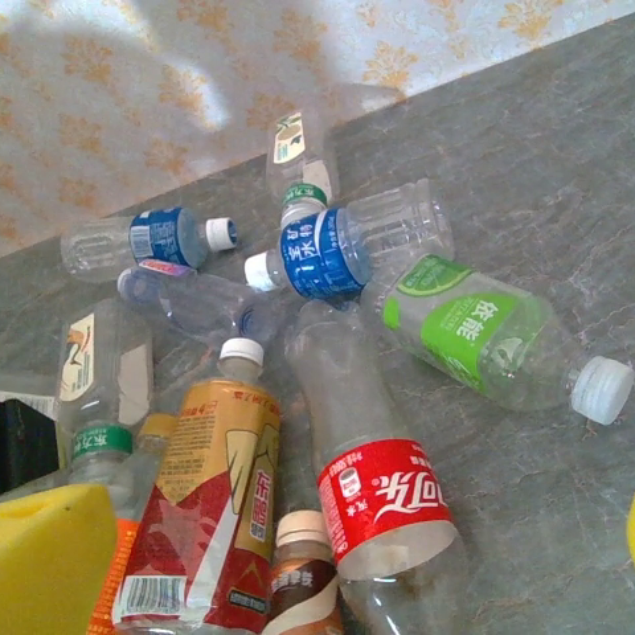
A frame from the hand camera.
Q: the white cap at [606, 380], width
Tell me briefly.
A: About 0.026 metres.
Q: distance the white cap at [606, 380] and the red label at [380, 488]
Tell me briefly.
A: roughly 0.121 metres
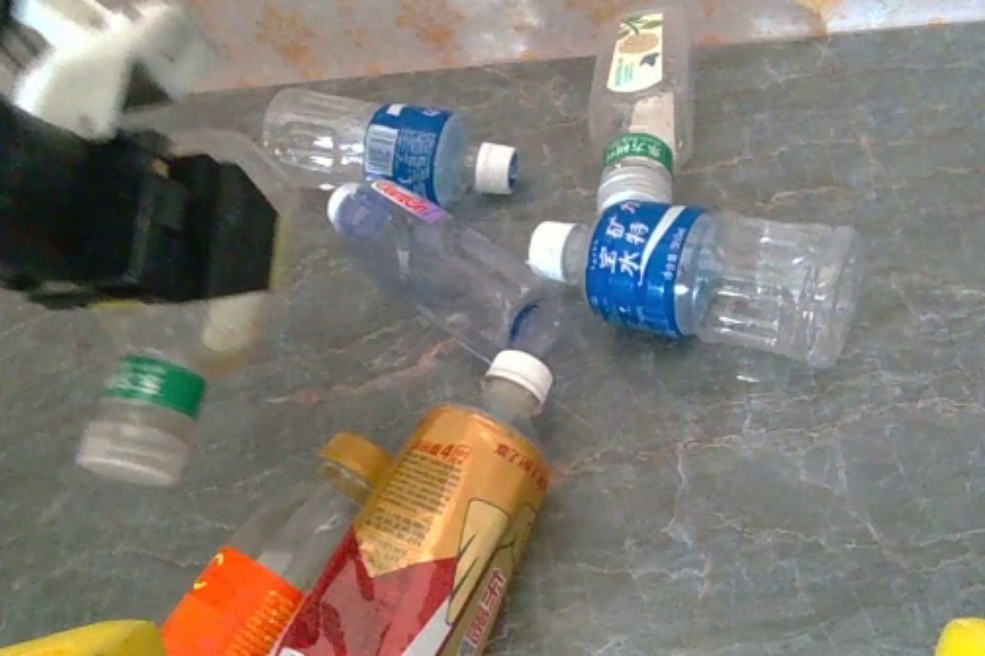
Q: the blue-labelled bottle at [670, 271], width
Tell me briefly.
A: About 0.060 metres.
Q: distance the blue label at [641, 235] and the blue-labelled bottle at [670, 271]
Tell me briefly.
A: roughly 0.022 metres
